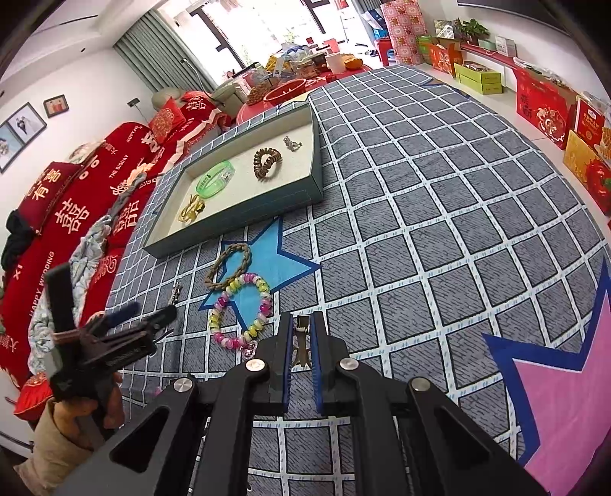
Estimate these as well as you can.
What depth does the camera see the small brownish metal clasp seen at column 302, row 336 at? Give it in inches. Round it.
Roughly 5 inches.
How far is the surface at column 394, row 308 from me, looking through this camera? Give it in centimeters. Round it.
15 centimeters.
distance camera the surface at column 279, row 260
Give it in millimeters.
It's 217 millimeters away.
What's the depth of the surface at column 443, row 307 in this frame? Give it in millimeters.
Close to 132 millimeters.
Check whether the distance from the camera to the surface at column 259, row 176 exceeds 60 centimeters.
no
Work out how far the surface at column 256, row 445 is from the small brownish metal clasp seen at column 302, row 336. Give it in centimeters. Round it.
Just about 10 centimeters.
